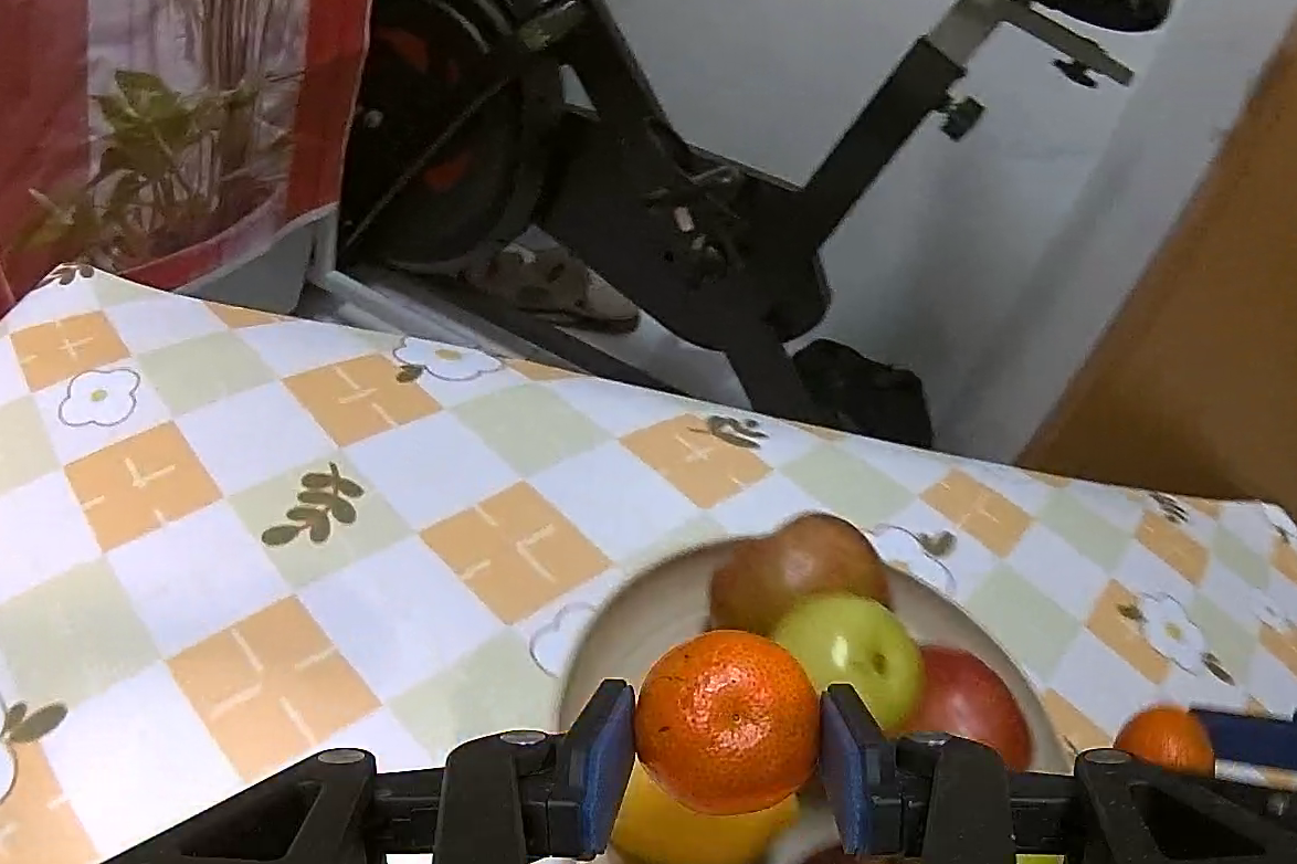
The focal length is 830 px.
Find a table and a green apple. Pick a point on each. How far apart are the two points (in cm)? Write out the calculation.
Table: at (220, 555), depth: about 25.9 cm
Green apple: at (850, 660), depth: about 22.2 cm
Gap across the image: about 21.7 cm
Depth gap = 25.9 - 22.2 = 3.7 cm
Distance = sqrt(gap across the image^2 + depth gap^2) = sqrt(21.7^2 + 3.7^2) = 22.0 cm
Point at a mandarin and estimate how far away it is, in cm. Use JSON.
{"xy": [728, 723], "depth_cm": 14.4}
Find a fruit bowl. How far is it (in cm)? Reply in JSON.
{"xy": [618, 632], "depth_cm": 27.3}
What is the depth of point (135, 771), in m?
0.196
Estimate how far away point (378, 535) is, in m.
0.291
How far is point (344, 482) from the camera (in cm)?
30.3
